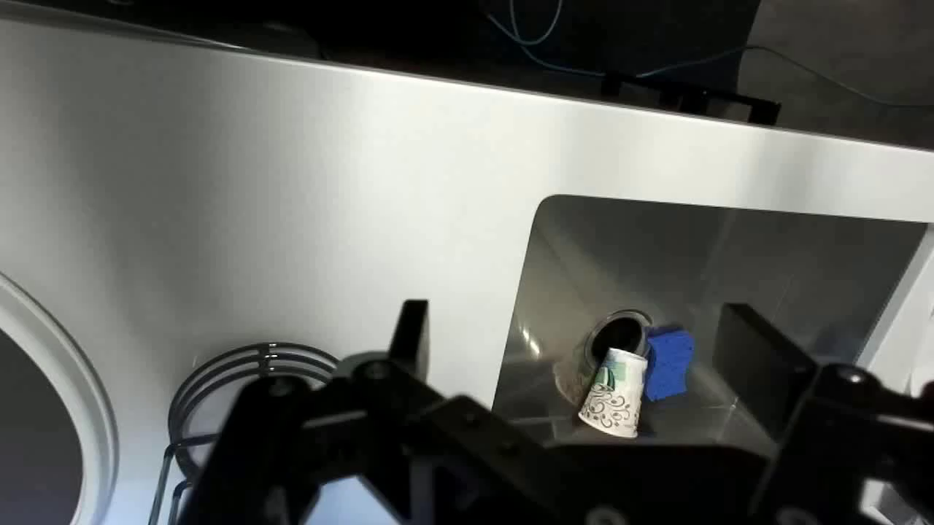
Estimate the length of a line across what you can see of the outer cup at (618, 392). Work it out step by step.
True span ≈ 7.4 cm
Endpoints: (593, 384), (640, 399)
Span in pixels = √((640 - 593)² + (399 - 384)²) = 49 px
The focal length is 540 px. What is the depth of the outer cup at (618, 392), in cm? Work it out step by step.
Distance from the camera = focal length × true span / span in pixels = 540 × 7.4 / 49 = 81.6 cm
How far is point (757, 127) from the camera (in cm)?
50.9
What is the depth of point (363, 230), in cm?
43.5
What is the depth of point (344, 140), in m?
0.40
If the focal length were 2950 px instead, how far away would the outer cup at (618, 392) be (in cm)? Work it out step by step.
Distance from the camera = focal length × true span / span in pixels = 2950 × 7.4 / 49 = 445.5 cm
